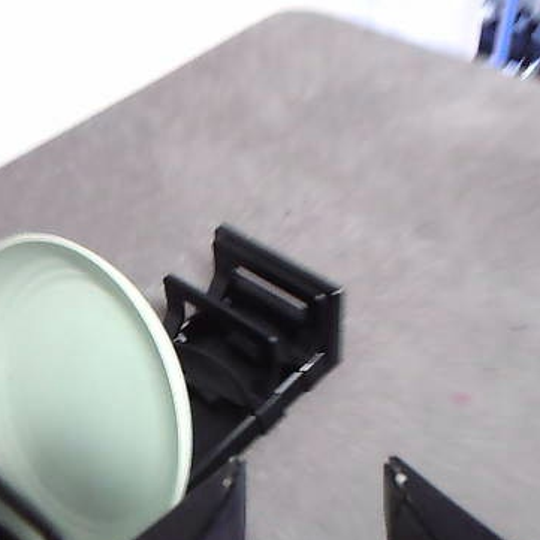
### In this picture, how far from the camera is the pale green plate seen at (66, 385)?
about 41.5cm

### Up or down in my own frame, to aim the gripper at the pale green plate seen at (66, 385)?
down

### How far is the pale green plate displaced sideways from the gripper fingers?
left 15.1cm

